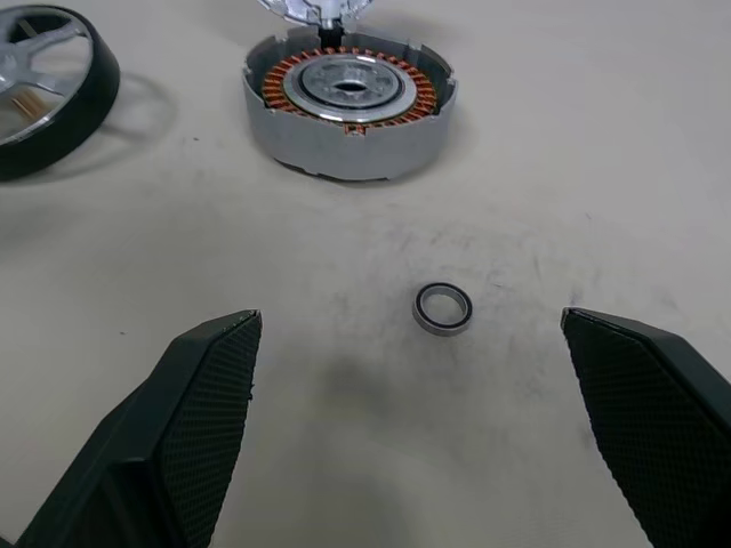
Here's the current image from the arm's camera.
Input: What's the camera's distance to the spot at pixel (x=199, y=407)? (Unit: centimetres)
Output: 6.8 centimetres
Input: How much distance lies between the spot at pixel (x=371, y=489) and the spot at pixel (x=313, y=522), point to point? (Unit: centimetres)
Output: 1.7 centimetres
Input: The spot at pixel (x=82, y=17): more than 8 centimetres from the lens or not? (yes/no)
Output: Yes
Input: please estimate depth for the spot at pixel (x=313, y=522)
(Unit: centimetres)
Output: 10.7 centimetres
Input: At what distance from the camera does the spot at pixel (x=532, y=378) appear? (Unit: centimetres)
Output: 13.9 centimetres
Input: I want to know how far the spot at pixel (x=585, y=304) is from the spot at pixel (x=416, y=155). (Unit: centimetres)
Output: 8.8 centimetres
